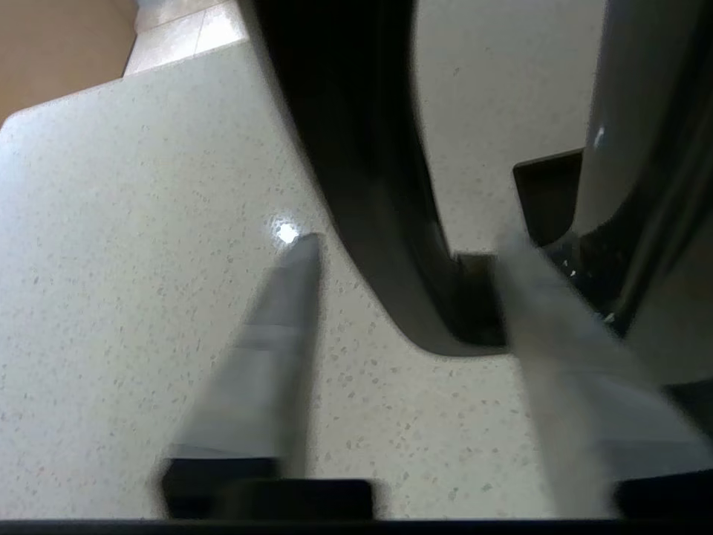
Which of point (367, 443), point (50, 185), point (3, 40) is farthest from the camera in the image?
point (3, 40)

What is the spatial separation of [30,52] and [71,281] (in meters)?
2.20

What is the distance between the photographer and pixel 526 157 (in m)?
0.31

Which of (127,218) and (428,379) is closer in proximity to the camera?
(428,379)

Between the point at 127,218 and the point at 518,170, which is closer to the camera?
the point at 518,170

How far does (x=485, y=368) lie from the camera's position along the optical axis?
0.817 feet

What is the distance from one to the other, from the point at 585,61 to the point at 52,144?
51.6cm

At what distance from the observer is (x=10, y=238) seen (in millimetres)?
458

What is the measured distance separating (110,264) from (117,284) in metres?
0.03

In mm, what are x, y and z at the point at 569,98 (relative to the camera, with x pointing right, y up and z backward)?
(140, 111, -316)

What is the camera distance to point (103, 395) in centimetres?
32.9

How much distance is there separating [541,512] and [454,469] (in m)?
0.04

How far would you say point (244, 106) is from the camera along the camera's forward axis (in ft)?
1.40

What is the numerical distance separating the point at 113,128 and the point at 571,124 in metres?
0.43

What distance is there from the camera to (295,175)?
0.36m

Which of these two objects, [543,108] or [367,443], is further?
[543,108]

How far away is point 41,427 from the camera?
0.33 m

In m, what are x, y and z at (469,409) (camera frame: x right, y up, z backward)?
(0.057, -0.072, -0.242)

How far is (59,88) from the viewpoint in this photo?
2.16 metres

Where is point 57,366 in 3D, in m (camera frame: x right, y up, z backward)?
(-0.220, -0.073, -0.357)

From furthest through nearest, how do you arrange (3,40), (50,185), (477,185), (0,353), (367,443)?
(3,40), (50,185), (0,353), (477,185), (367,443)

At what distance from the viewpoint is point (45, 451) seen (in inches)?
12.72

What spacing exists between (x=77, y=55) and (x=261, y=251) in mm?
2542
